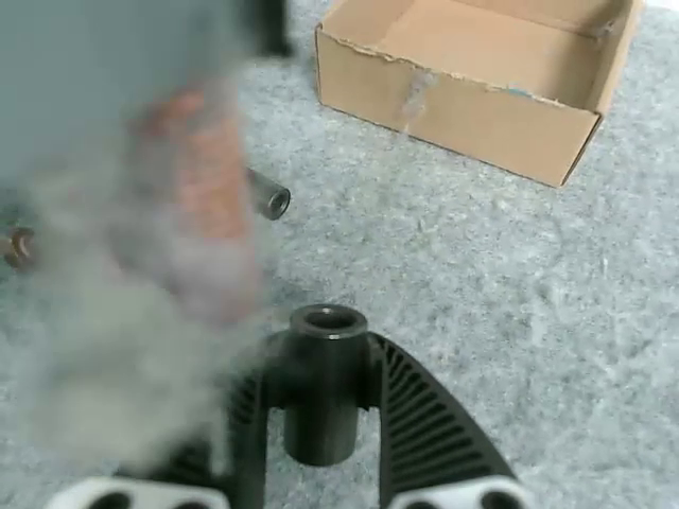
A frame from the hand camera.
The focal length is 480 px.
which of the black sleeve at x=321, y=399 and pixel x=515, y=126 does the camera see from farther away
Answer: pixel x=515, y=126
